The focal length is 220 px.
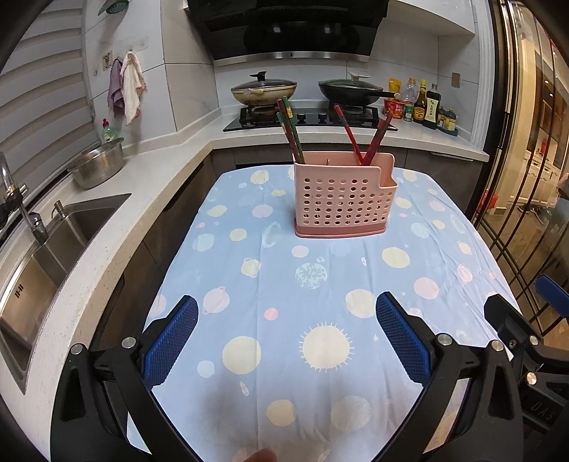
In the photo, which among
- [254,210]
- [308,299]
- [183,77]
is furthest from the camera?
[183,77]

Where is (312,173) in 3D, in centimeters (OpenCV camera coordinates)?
(4.1, -8.7, 32.2)

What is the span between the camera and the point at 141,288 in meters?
0.395

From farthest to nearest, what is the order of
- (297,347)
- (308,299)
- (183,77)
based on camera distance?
1. (183,77)
2. (308,299)
3. (297,347)

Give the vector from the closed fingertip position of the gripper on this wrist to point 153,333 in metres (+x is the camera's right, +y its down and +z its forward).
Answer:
(-0.054, 0.008, -0.059)

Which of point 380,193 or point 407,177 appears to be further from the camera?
point 407,177

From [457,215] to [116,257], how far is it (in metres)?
0.770

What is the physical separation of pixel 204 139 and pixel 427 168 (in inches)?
37.89

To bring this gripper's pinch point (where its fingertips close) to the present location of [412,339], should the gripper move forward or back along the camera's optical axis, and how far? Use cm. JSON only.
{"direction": "back", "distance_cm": 6.1}

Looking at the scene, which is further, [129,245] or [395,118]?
[395,118]

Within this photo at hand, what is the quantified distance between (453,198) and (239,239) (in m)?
1.099

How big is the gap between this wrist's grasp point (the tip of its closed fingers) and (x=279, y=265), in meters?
0.228

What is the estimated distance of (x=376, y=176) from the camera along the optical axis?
32.2 cm

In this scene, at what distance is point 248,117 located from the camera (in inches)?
36.35

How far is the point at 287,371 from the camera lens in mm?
227

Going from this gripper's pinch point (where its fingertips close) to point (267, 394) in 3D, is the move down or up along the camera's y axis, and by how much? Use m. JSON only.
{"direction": "down", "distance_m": 0.158}

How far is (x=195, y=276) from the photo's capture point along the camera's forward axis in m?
0.344

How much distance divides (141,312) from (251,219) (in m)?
0.327

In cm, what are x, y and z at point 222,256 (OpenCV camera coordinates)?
(-11.2, 4.6, 37.6)

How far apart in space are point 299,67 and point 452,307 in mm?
1322

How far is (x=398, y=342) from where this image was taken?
0.268ft

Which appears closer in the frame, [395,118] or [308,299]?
[308,299]

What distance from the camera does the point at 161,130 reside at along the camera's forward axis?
2.380 ft

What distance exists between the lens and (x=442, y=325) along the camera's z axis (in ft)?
0.802

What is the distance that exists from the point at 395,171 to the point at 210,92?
3.483ft

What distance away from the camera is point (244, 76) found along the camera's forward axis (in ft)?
3.446

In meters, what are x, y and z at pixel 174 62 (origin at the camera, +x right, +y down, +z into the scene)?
(-0.446, -0.677, 0.600)
